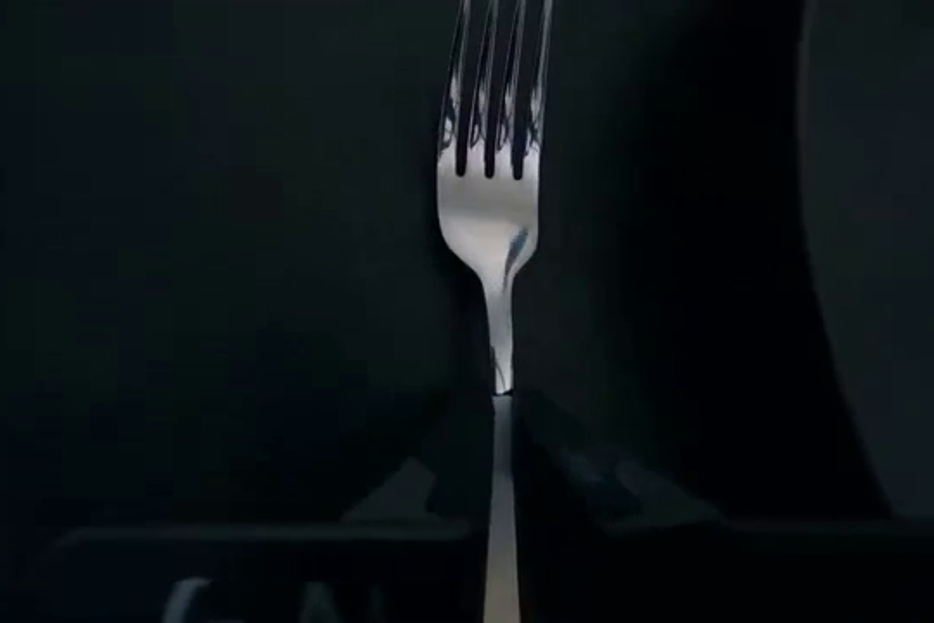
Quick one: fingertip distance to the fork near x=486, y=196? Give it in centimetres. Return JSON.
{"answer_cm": 4.4}
